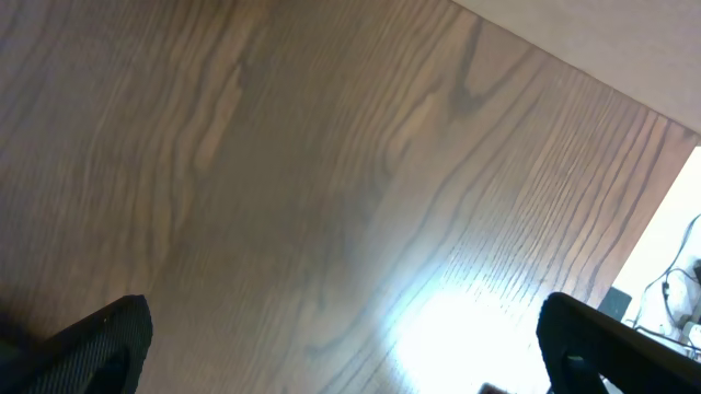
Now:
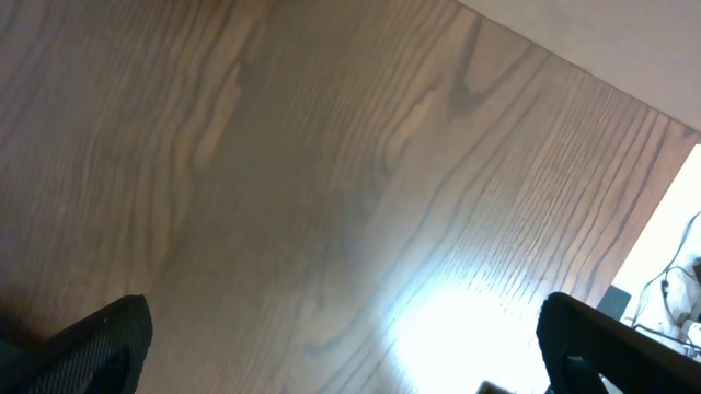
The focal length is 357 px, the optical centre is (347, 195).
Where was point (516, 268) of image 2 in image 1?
[516, 270]
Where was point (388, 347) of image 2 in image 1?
[388, 349]
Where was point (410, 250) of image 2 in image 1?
[410, 252]
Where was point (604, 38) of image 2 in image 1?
[603, 41]
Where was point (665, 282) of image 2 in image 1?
[666, 284]
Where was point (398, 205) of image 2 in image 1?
[398, 207]
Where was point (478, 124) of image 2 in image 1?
[478, 126]
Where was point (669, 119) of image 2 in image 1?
[669, 121]
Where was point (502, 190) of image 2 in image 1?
[502, 192]
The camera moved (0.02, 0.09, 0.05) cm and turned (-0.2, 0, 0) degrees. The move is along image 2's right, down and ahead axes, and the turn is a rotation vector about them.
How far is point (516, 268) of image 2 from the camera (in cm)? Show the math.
Match in image 1: (516, 270)
Lens distortion: small
With the camera's turn undone = (516, 270) rotated by (0.2, 0, 0) degrees = (516, 269)
Shift in y = 269 - 268 = 1 px, too small to triangulate
Estimated depth: about 38.8 cm
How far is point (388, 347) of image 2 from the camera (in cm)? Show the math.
Match in image 1: (388, 349)
Lens distortion: small
With the camera's turn undone = (388, 349) rotated by (0.2, 0, 0) degrees = (388, 348)
Shift in y = 348 - 347 = 1 px, too small to triangulate
Estimated depth: about 39.7 cm
